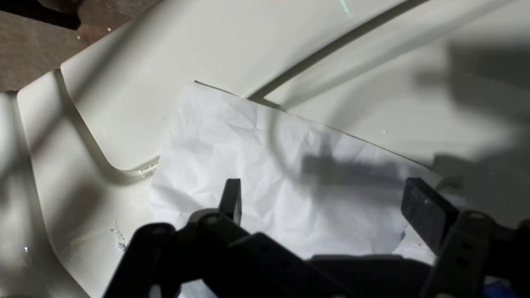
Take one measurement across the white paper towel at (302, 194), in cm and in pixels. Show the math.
True span ≈ 20.5 cm
Edge pixels: (164, 148), (404, 228)
Span in the image = sqrt((404 - 164)^2 + (228 - 148)^2) = 253 px
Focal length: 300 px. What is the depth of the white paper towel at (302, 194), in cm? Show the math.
Depth = focal length * true span / span in the image = 300 * 20.5 / 253 = 24.3 cm
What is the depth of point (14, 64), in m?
1.162
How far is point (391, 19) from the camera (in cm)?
21.6
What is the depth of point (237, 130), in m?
0.233
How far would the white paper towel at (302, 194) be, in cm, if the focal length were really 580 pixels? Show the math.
Depth = focal length * true span / span in the image = 580 * 20.5 / 253 = 47.0 cm
